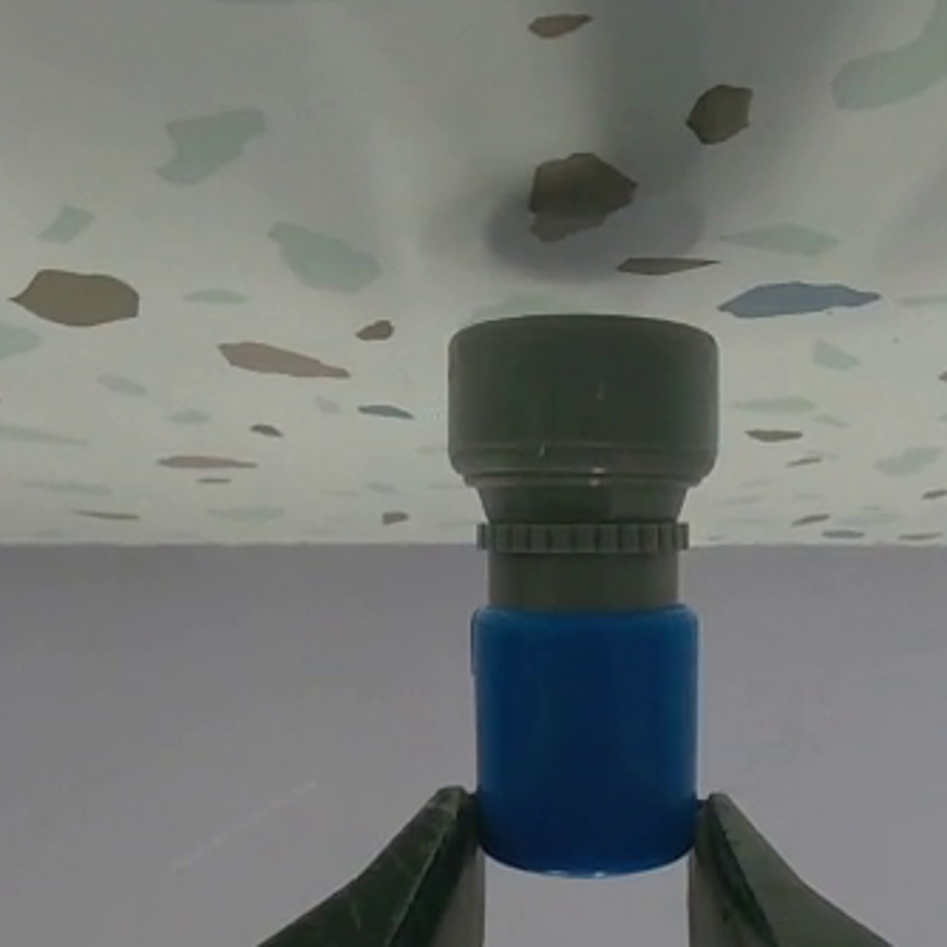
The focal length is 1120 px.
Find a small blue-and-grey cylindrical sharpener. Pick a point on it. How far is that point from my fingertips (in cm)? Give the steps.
Where the fingertips would meet: at (584, 758), depth ≈ 14.9 cm
Small blue-and-grey cylindrical sharpener: at (582, 415), depth ≈ 11.7 cm
Ahead = object depth − fingertip depth = 11.7 − 14.9 = -3.2 cm
Right of the fingertips ≈ 0.0 cm
Down from the fingertips ≈ -4.0 cm
Distance = √(ahead² + right² + down²) = √((-3.2)² + 0.0² + (-4.0)²) = 5.1 cm
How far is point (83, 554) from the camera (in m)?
0.40
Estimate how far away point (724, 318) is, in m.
0.17
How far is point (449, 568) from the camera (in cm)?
41.0
